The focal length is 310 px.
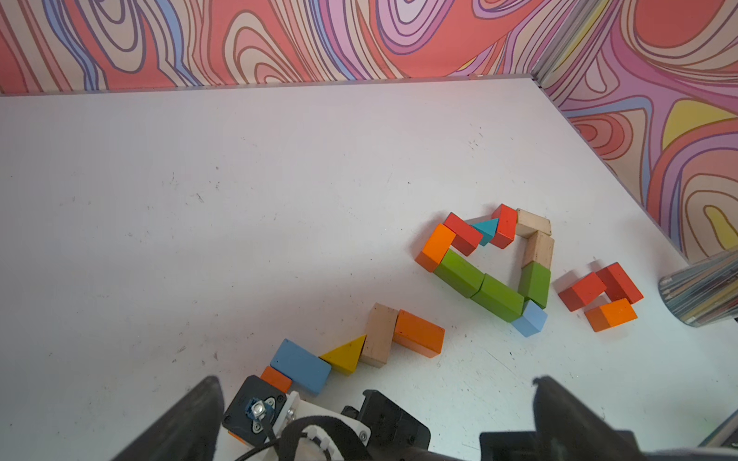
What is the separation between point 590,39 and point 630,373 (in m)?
0.70

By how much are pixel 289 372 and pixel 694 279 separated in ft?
2.04

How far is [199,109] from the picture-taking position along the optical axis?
50.2cm

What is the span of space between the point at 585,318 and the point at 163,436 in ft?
1.82

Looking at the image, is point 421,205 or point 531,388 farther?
point 421,205

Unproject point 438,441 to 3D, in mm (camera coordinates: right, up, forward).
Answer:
(76, -217, 352)

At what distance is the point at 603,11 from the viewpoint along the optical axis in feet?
2.26

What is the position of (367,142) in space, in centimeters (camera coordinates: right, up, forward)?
(-0.3, 14.8, 55.1)

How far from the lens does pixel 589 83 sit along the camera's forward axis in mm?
748

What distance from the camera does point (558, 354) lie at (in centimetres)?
43.5

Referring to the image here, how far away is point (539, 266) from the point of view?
463 mm

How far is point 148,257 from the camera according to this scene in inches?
14.83

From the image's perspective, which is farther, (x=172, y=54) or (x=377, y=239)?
(x=172, y=54)

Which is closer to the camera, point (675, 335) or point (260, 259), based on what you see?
point (260, 259)

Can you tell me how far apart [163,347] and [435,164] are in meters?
0.47

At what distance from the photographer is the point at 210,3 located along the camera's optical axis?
0.46 m

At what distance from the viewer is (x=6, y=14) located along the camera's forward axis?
391mm

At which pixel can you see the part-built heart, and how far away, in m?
(497, 297), 0.421 m
